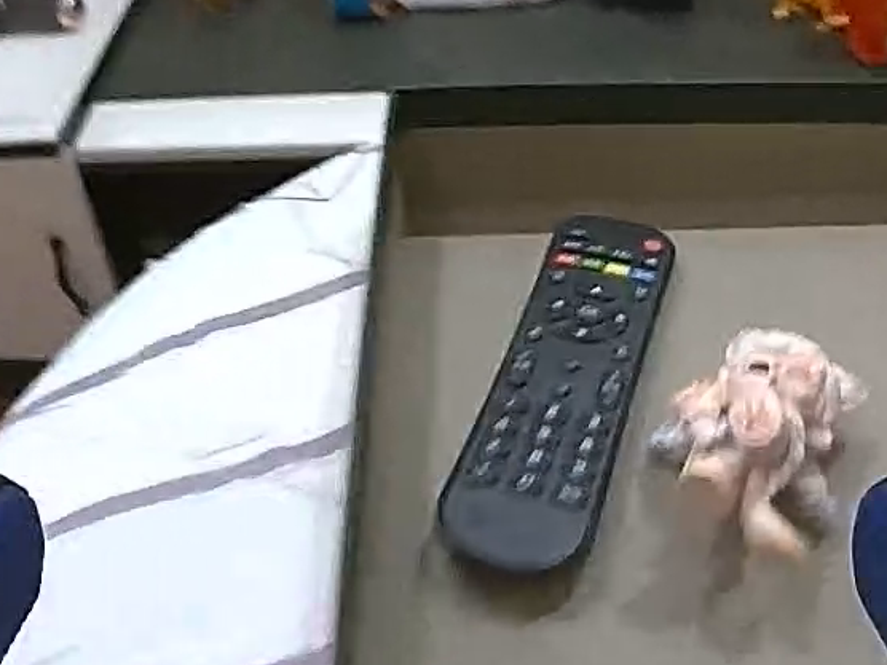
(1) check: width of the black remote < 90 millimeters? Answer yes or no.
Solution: Yes.
